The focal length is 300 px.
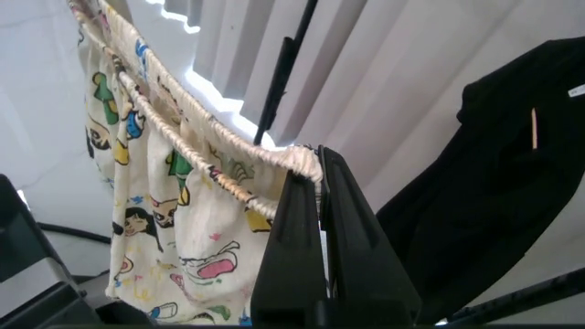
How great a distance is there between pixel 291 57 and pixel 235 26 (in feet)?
2.445

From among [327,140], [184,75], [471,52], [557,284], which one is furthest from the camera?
[184,75]

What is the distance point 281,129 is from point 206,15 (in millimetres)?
687

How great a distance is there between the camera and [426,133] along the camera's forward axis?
3.203 ft

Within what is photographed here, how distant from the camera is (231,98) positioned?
1.585 m

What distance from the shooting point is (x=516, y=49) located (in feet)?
2.358

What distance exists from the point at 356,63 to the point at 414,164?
0.420 m

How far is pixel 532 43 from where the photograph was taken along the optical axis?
2.266ft

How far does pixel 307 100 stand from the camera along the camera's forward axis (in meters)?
1.293

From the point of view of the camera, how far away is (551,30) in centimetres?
65.7

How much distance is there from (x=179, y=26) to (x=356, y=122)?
1399 millimetres

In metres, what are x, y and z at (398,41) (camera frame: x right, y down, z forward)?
(0.343, -0.390, 0.928)

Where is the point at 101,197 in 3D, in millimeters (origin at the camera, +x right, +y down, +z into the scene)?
(-688, 122, 1064)

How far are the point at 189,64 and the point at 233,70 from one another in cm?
36.8

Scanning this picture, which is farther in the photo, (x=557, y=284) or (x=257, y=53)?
(x=257, y=53)

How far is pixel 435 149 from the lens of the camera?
0.968 metres

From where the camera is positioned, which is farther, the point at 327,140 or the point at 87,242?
the point at 327,140

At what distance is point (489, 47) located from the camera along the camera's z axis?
759 mm

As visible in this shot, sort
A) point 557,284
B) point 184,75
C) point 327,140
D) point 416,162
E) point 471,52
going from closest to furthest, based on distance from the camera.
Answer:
point 557,284 < point 471,52 < point 416,162 < point 327,140 < point 184,75

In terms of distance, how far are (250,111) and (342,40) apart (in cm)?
59.4

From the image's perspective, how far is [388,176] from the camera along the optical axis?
1136 mm

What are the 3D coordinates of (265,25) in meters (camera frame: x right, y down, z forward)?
(-0.104, -0.597, 1.258)

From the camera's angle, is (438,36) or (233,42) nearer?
(438,36)
